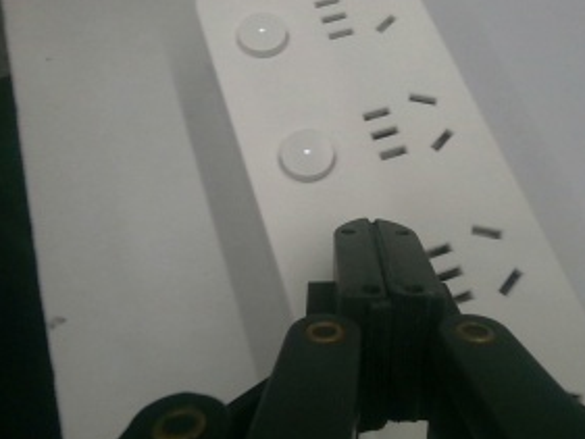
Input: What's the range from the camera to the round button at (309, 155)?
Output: 12.1 centimeters.
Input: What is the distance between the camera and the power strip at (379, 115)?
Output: 12.7 centimeters.
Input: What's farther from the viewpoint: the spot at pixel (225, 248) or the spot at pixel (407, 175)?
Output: The spot at pixel (225, 248).
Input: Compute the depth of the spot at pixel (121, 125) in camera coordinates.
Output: 16.6 centimeters.
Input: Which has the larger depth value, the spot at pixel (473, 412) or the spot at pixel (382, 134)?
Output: The spot at pixel (382, 134).
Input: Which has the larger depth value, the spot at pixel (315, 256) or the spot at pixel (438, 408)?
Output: The spot at pixel (315, 256).
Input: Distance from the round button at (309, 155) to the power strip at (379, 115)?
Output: 2.4 centimeters.
